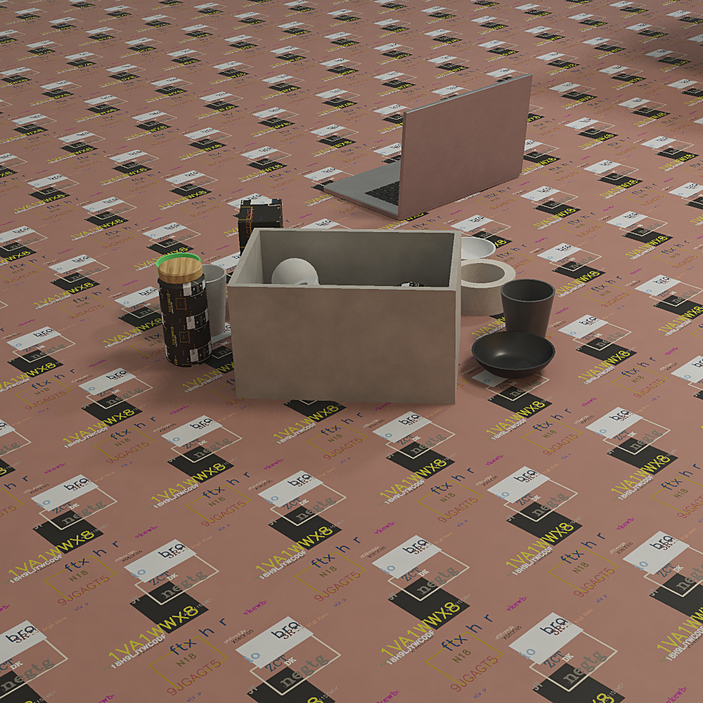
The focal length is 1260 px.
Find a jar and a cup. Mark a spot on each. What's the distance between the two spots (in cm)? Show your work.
Jar: pixel (184, 312), depth ≈ 176.5 cm
Cup: pixel (527, 305), depth ≈ 179.3 cm
Difference in the image plane ≈ 48.6 cm
Depth difference = 179.3 - 176.5 = 2.8 cm
Total distance = √(difference in the image plane² + depth difference²) = √(48.6² + 2.8²) = 48.7 cm
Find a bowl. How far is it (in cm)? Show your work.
Pixel: (513, 353)
Edge pixels: (473, 355), (554, 355)
Size in the image = 554 - 473 = 81 px
Physical size ≈ 11.3 cm
Depth = focal length × physical size / size in the image = 1260 × 11.3 / 81 = 175.8 cm
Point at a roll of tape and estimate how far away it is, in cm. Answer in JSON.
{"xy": [484, 286], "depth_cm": 190.9}
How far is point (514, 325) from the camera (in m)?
1.821
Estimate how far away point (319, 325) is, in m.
1.662
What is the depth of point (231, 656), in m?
1.269
